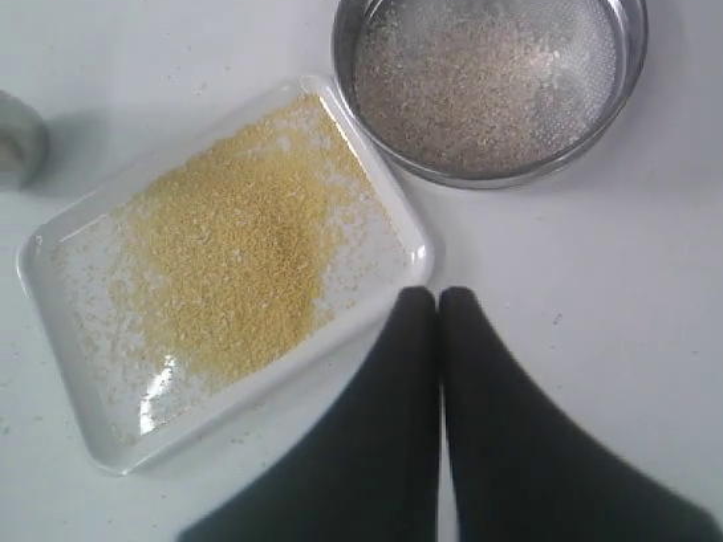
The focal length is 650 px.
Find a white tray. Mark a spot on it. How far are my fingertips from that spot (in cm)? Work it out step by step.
Where the fingertips would meet: pixel (430, 378), depth ≈ 12.0 cm
White tray: pixel (108, 392), depth ≈ 45.3 cm
Forward = object depth - fingertip depth = 45.3 - 12.0 = 33.3 cm
Right of the fingertips ≈ -21.7 cm
Down from the fingertips ≈ 10.2 cm
Distance = sqrt(forward^2 + right^2 + down^2) = sqrt(33.3^2 + (-21.7)^2 + 10.2^2) = 41.0 cm
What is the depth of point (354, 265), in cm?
46.3
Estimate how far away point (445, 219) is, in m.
0.468
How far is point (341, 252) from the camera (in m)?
0.468
